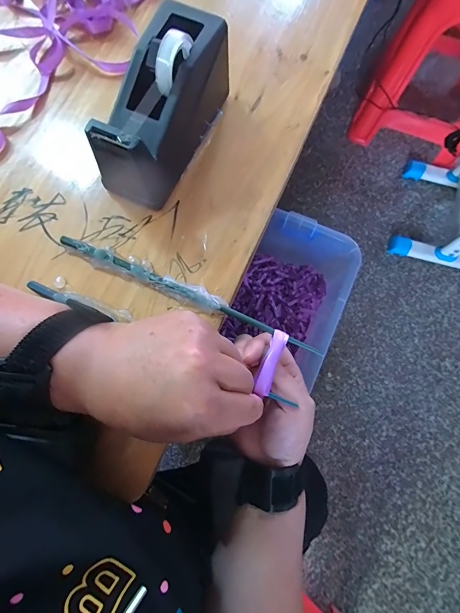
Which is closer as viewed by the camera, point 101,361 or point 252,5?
point 101,361

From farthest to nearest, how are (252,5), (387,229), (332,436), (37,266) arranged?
(387,229), (332,436), (252,5), (37,266)

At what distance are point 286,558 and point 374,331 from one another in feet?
2.789

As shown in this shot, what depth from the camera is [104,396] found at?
18.0 cm

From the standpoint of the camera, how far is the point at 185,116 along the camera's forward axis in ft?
0.856

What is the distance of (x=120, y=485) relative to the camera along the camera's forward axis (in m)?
0.225

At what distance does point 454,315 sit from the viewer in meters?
0.989

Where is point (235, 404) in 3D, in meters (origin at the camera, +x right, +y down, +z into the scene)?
(0.003, 0.058, 0.182)

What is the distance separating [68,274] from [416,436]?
3.312ft

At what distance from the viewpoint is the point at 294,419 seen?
0.791 feet

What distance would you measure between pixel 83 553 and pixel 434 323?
1.097 m

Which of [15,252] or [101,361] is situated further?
[15,252]

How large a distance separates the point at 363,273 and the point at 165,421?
3.271 feet

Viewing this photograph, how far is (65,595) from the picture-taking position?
0.526 ft

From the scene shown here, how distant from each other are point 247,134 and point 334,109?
109.2 centimetres

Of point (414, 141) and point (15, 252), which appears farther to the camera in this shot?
point (414, 141)

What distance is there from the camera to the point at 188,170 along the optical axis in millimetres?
295

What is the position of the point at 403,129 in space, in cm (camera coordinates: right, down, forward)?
(58.5, -59.7, 106.2)

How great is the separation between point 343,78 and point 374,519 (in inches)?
58.14

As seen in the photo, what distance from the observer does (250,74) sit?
0.326m

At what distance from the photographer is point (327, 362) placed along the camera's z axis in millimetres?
942

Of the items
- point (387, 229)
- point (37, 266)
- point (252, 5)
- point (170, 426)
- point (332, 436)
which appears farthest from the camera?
point (387, 229)

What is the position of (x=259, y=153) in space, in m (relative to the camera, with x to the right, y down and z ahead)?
(0.029, -0.148, 0.305)
